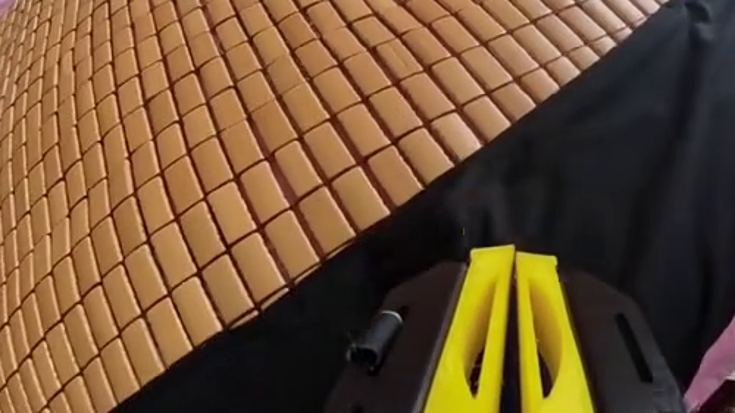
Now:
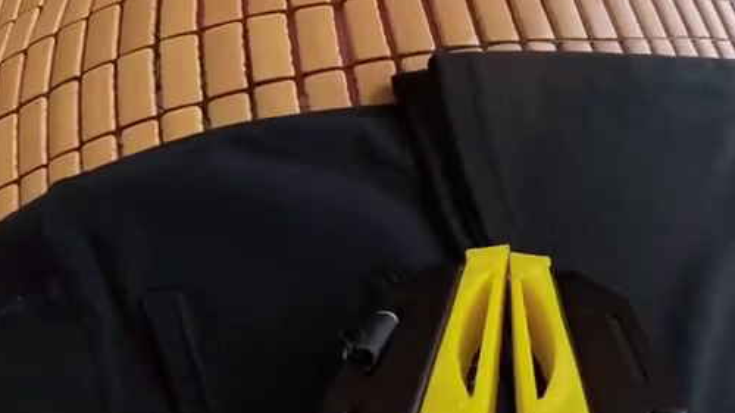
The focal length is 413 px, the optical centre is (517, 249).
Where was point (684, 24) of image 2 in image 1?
[577, 34]
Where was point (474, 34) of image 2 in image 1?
[383, 136]
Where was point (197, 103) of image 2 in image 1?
[194, 274]
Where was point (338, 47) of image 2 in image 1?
[282, 192]
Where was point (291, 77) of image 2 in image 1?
[255, 230]
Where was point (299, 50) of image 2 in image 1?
[253, 206]
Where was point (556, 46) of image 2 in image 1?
[459, 114]
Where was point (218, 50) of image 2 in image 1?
[195, 229]
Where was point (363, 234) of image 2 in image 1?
[342, 335]
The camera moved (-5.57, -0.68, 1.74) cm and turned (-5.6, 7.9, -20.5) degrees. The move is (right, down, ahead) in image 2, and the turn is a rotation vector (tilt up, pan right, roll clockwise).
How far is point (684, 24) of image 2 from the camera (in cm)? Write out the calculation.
Match in image 1: (577, 34)
Lens distortion: too large to triangulate
Estimated depth ≈ 26.3 cm
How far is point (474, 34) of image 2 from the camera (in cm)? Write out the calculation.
Match in image 1: (383, 136)
Lens distortion: too large to triangulate
Estimated depth ≈ 20.1 cm
